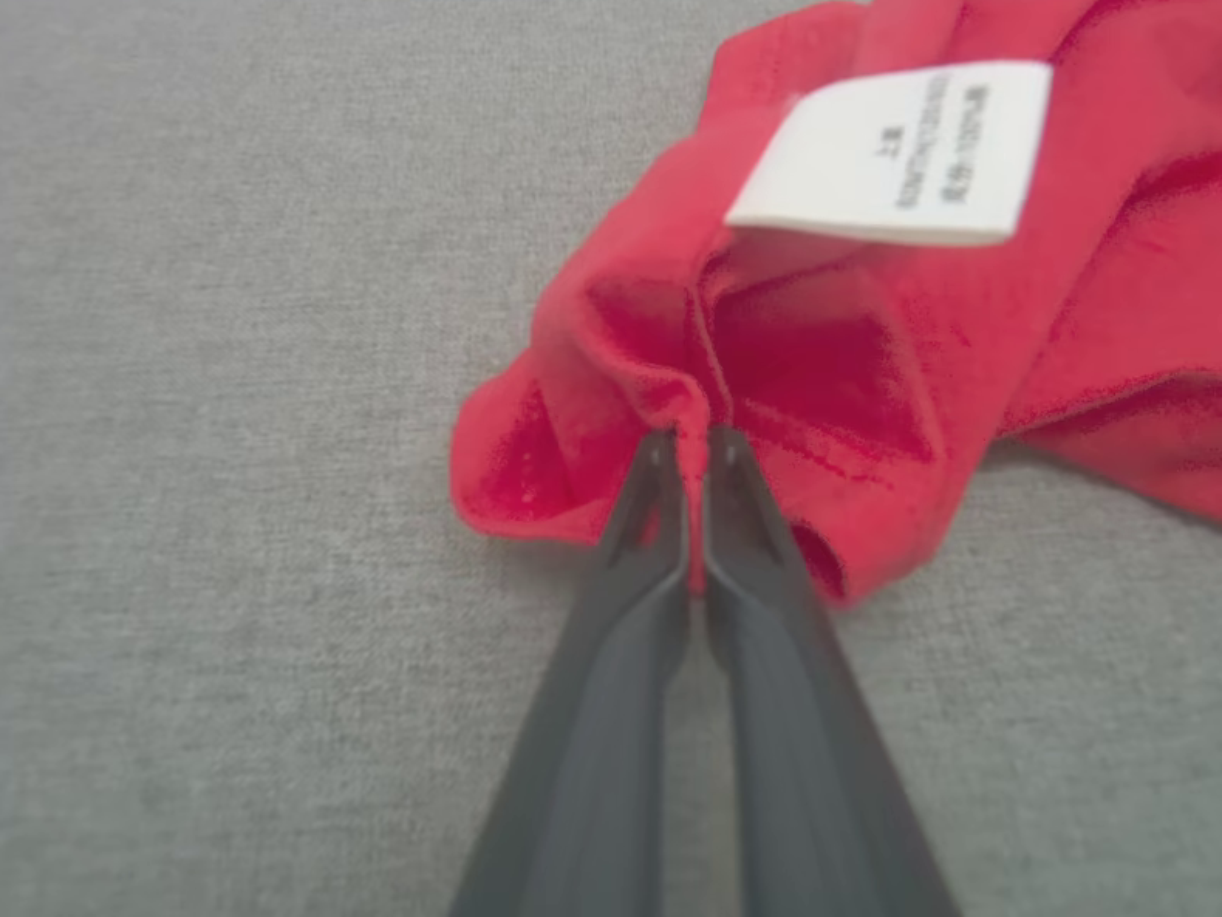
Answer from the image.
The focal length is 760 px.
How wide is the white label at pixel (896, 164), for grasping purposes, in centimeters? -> 3.2
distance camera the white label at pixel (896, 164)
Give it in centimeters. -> 8.3
